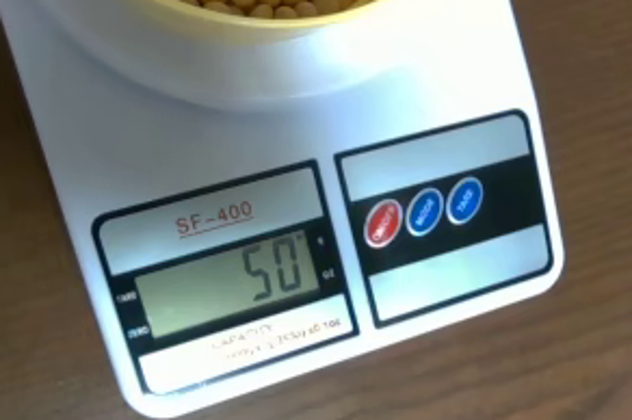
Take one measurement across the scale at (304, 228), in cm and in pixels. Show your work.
True size ≈ 15.0 cm
Edge pixels: (53, 177), (516, 31)
Apparent size = sqrt((516 - 53)^2 + (177 - 31)^2) = 485 px
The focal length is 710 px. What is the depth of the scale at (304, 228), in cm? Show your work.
Distance = focal length * true size / apparent size = 710 * 15.0 / 485 = 22.0 cm
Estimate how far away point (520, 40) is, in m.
0.253
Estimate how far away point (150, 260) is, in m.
0.199
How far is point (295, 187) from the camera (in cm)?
20.9
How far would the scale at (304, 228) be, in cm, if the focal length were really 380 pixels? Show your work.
Distance = focal length * true size / apparent size = 380 * 15.0 / 485 = 11.8 cm
